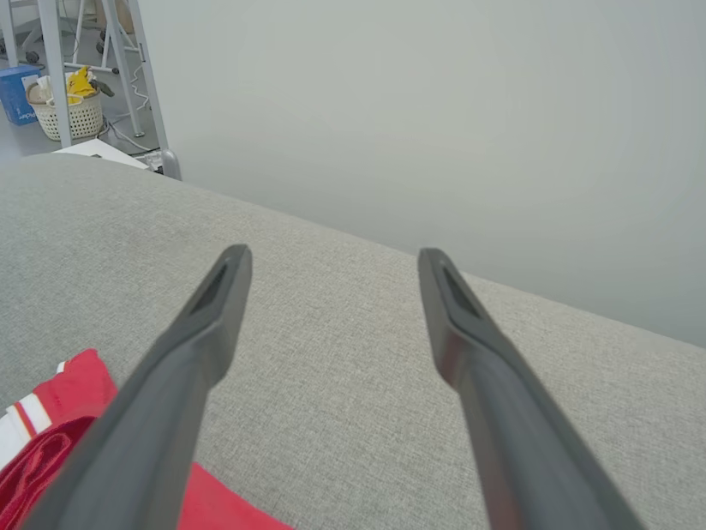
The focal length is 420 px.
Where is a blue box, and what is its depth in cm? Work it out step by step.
Location: (14, 78)
Opposite edges: (15, 67), (27, 123)
Size in the image = sqrt((27 - 15)**2 + (123 - 67)**2) = 57 px
Real size ~ 22.9 cm
Distance from the camera = focal length * real size / size in the image = 420 * 22.9 / 57 = 168.7 cm
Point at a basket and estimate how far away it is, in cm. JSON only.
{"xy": [86, 111], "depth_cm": 153.9}
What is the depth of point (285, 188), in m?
0.772
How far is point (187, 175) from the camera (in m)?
0.933
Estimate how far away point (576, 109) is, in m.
0.460
